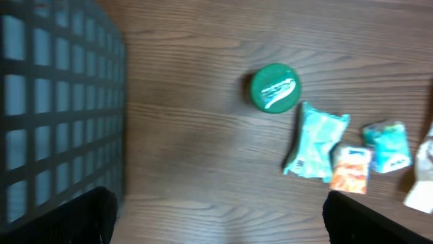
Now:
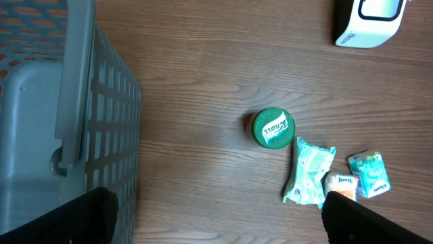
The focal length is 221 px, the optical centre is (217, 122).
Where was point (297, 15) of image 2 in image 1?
out of view
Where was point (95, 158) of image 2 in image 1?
[38, 112]
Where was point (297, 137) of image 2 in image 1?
[304, 102]
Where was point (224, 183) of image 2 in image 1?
[220, 151]
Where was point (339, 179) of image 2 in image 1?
[350, 152]
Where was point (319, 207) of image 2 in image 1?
[324, 182]
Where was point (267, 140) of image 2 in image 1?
[267, 103]
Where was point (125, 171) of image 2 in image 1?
[101, 134]
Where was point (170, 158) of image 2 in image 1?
[161, 122]
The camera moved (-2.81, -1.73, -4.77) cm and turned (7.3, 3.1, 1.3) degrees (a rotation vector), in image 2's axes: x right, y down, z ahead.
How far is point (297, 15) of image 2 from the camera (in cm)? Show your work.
Same point in image 1: out of view, so can't triangulate
Depth by eye: about 43.6 cm
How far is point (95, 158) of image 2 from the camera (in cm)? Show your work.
Same point in image 1: (38, 112)
Lens distortion: small
Without the rotation = (38, 112) rotated by (-7.3, -3.1, -1.3) degrees = (17, 145)
Disparity in x = 17 - 95 = -78 px
Pixels from centre = 17 - 217 = -200 px
Depth = (focal length * move right - pixels from centre * move ahead) / disparity = (221 * (-2.81) - (-200) * (-4.77)) / (-78) = (-621.01 - 954) / (-78) = -1575.01 / (-78) = 20.2 cm
